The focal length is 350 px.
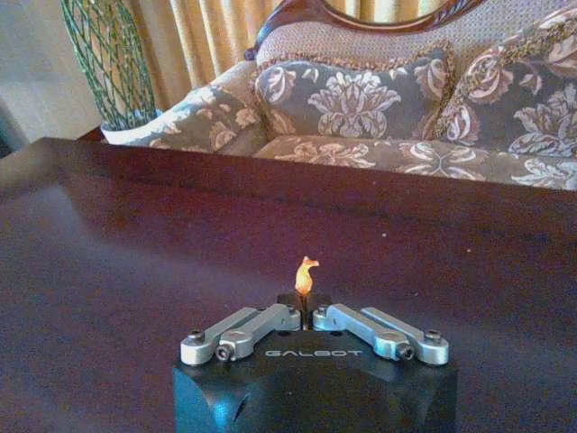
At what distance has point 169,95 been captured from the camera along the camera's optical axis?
248.2 cm

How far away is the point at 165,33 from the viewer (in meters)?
2.198

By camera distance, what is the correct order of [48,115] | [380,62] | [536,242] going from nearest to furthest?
[536,242] → [380,62] → [48,115]

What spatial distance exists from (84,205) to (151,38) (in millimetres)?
2273

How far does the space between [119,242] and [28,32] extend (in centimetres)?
246.2

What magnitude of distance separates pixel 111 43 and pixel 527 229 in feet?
6.733

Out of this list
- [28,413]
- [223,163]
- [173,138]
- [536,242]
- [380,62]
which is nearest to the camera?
[28,413]

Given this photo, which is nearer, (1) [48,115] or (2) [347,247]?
(2) [347,247]

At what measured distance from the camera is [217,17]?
2.032 meters

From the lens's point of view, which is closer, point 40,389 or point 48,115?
point 40,389

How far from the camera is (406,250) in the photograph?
281mm

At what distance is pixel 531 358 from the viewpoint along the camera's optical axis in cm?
20.5

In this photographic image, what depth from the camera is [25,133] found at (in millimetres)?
2123

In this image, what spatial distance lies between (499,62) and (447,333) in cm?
109.0

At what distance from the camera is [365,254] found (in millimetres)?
282

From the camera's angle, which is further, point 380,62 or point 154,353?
point 380,62

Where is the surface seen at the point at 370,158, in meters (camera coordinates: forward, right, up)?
(1.147, 0.280, 0.196)

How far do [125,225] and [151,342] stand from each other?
0.150m

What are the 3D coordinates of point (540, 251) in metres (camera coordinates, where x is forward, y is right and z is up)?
(0.263, 0.192, -0.025)

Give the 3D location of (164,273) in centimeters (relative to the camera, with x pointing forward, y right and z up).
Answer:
(29.5, -10.1, -4.6)

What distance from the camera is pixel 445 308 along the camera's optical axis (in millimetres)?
236

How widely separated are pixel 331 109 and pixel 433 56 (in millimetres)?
365

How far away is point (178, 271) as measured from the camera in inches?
11.61
